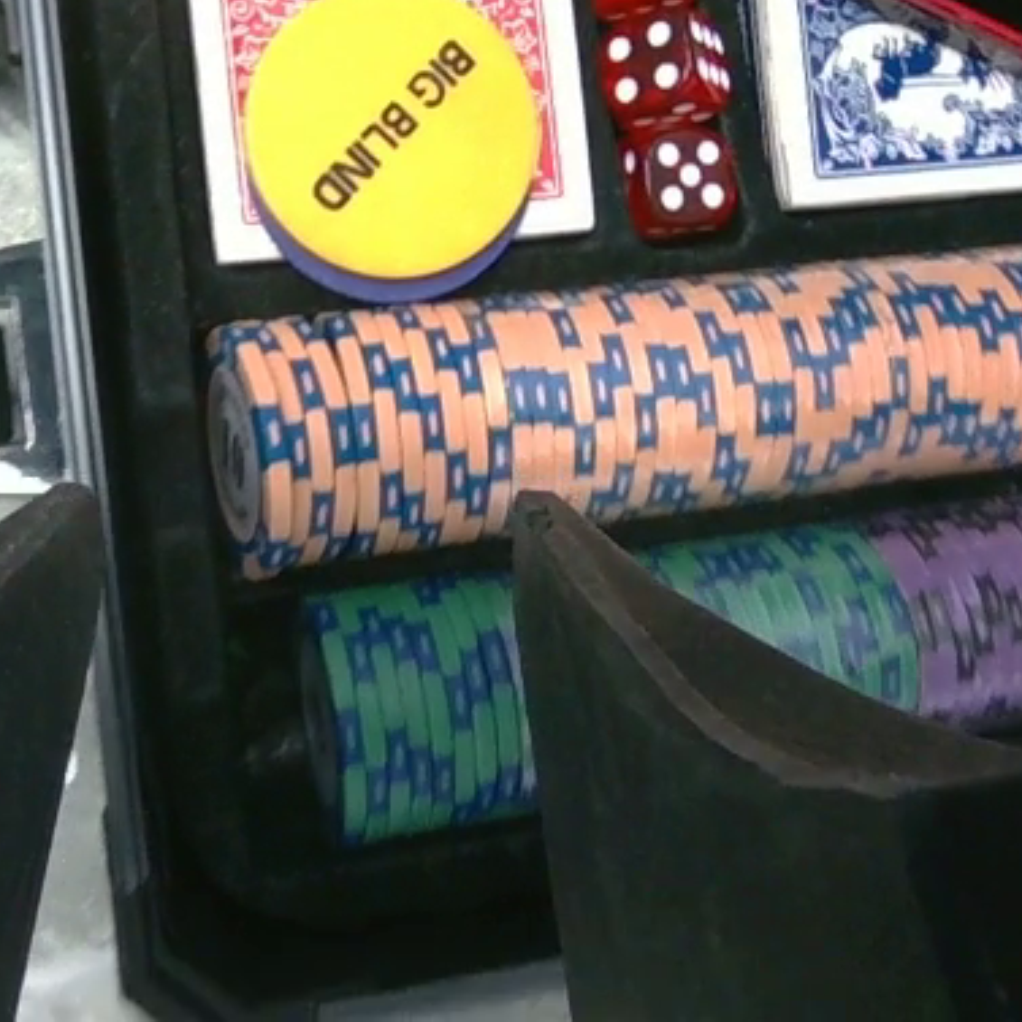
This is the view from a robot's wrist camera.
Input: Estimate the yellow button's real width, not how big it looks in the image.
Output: 4.8cm
